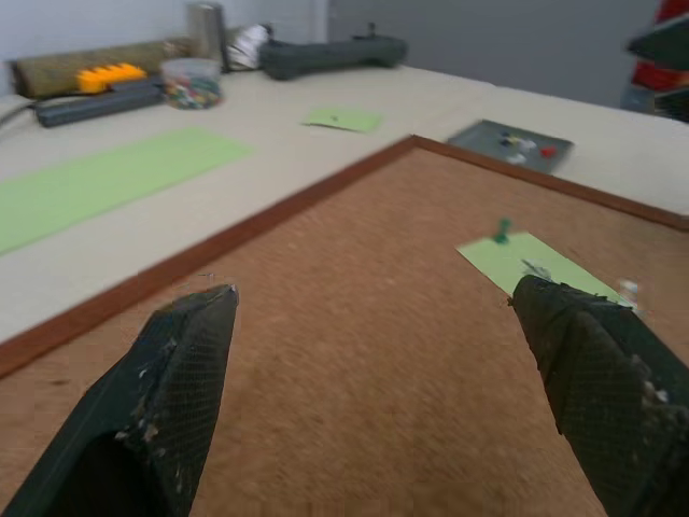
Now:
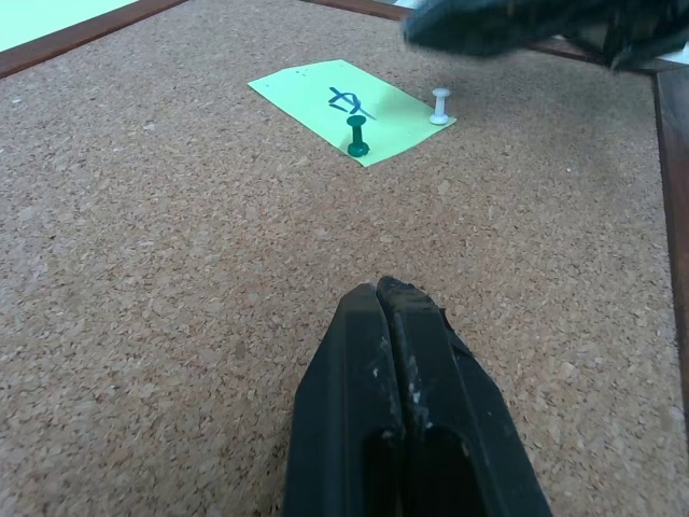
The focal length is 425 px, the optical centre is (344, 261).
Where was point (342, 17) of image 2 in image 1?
[520, 187]
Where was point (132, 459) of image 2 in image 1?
out of view
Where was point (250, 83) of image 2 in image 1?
[457, 248]
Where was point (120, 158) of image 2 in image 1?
[375, 308]
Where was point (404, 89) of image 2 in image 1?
[586, 268]
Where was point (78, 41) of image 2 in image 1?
[323, 196]
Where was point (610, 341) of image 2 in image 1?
out of view
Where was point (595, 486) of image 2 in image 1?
out of view
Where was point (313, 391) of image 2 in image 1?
on the gripper
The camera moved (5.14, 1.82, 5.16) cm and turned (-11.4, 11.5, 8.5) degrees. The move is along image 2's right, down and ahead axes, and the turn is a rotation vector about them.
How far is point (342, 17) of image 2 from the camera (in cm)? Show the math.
Same point in image 1: (520, 187)
Lens distortion: small
With the camera's turn undone = (520, 187) rotated by (11.4, -11.5, -8.5) degrees = (415, 83)
Parallax in x = 415 - 342 = 73 px
Pixels from centre = 415 - 344 = 71 px
Depth = (focal length × move right - pixels from centre × move ahead) / parallax = (425 × 5.14 - 71 × 5.16) / 73 = (2184.5 - 366.36) / 73 = 1818.14 / 73 = 24.9 cm
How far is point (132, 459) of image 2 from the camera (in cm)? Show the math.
Same point in image 1: out of view, so can't triangulate
Depth ≈ 8.0 cm
